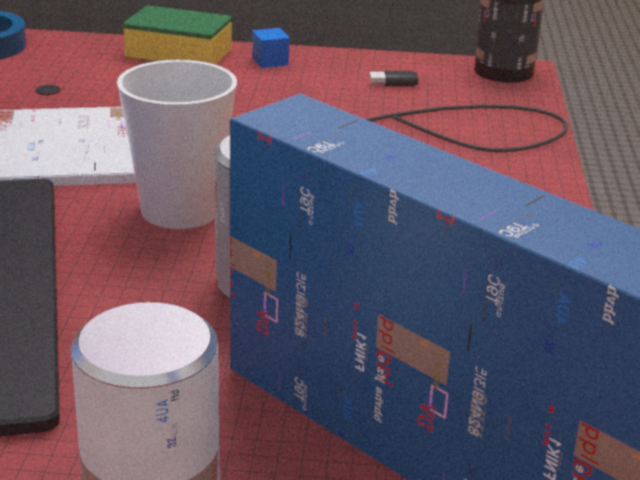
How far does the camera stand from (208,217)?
93.4cm

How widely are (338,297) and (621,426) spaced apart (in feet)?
0.593

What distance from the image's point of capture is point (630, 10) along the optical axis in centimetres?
375.6

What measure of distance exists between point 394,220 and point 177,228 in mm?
351

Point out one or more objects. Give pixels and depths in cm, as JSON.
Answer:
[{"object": "cube", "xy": [270, 48], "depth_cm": 123.2}, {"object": "plug", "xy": [395, 78], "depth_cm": 119.8}]

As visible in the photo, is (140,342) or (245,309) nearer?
(140,342)

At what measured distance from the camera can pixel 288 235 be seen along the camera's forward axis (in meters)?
0.676

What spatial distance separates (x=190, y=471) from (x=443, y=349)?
0.478ft

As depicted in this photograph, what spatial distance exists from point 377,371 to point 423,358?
4.0 cm

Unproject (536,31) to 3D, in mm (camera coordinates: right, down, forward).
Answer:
(223, -215, 1212)

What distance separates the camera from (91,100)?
1.147 metres

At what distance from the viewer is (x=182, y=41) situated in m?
1.224

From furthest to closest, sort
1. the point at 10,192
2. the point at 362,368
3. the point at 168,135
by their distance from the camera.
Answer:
1. the point at 10,192
2. the point at 168,135
3. the point at 362,368

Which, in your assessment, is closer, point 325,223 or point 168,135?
point 325,223

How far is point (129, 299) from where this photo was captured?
834 mm

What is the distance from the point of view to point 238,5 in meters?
1.537

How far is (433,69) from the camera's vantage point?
1253 millimetres

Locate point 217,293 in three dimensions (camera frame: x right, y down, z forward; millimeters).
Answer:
(-74, 38, 845)
